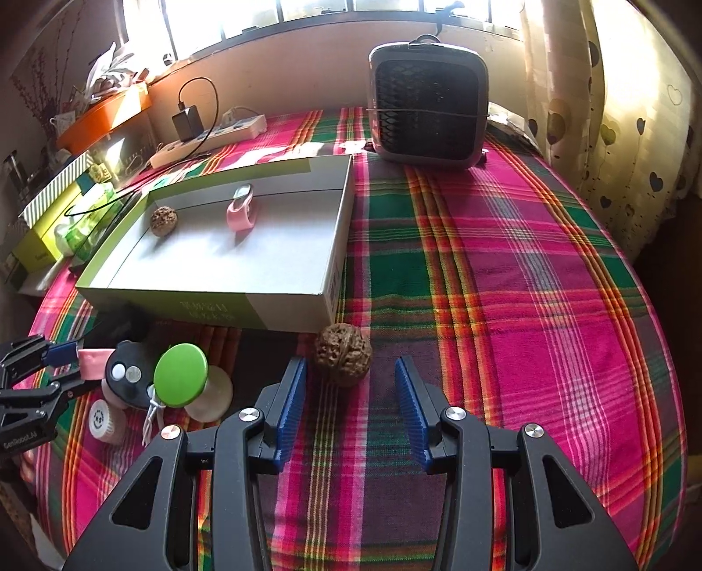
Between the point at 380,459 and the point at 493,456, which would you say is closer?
the point at 493,456

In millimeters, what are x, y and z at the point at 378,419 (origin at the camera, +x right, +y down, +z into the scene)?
(14, 58, 117)

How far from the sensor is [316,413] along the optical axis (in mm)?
121

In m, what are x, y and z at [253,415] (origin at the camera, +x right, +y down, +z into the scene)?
(-0.030, 0.037, 0.074)

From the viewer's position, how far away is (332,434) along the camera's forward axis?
0.11 metres

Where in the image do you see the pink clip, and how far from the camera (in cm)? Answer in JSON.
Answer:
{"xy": [240, 214], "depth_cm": 19.6}

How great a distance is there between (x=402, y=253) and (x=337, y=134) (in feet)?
0.88

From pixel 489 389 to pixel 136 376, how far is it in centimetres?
19.8

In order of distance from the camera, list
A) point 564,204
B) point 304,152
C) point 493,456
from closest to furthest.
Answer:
point 493,456
point 564,204
point 304,152

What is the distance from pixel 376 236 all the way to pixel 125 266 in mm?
253

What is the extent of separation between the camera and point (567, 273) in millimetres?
154

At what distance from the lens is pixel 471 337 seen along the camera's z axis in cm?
13.6

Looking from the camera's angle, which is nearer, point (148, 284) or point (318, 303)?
point (318, 303)

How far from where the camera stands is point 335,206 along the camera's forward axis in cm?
21.4

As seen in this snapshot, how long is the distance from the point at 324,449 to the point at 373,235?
0.14 meters

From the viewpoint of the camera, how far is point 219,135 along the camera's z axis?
0.37m

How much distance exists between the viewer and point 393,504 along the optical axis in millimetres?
90

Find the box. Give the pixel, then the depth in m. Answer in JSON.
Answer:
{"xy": [290, 303], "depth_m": 0.122}

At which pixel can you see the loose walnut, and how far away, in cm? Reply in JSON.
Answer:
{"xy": [343, 354], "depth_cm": 11.4}

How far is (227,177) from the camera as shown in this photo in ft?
0.73
